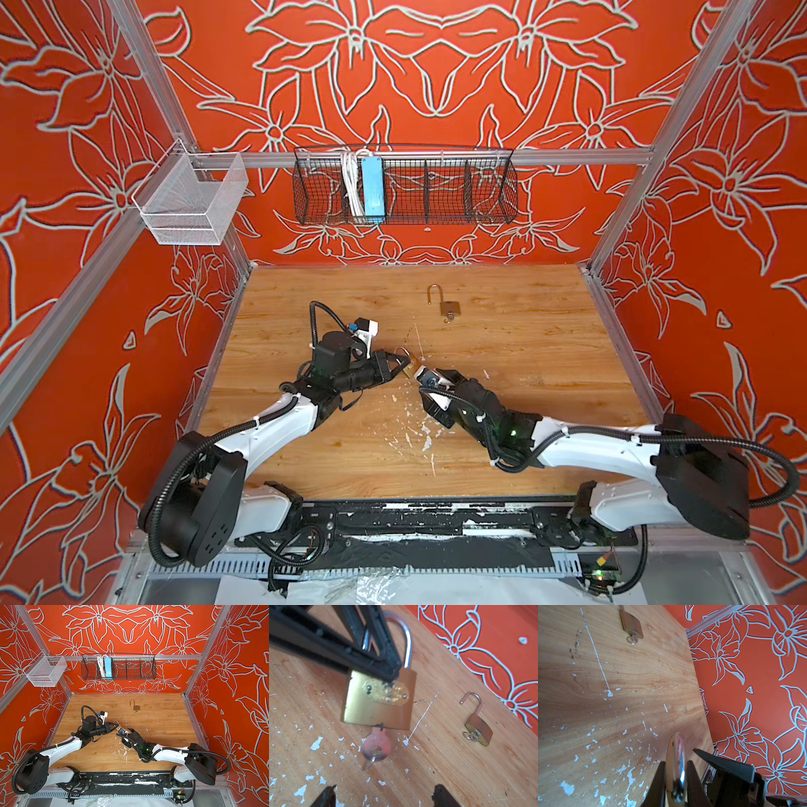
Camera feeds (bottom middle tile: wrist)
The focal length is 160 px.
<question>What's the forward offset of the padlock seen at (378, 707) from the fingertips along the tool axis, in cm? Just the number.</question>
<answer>2.5</answer>
